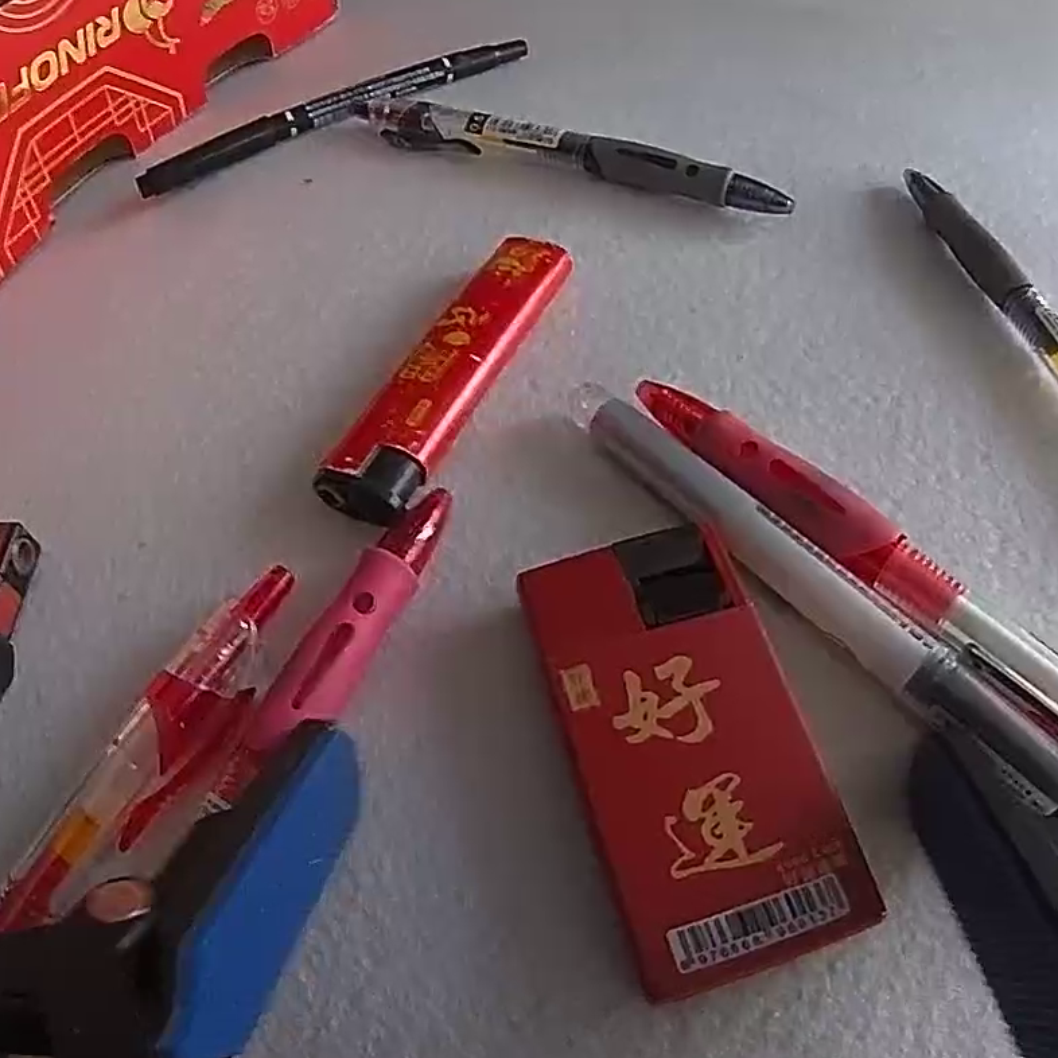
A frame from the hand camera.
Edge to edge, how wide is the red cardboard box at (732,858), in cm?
3.3 cm
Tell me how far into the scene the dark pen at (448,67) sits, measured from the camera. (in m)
0.245 m
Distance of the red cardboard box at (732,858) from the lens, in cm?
10.2 cm
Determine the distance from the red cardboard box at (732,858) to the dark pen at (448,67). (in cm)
25.2 cm
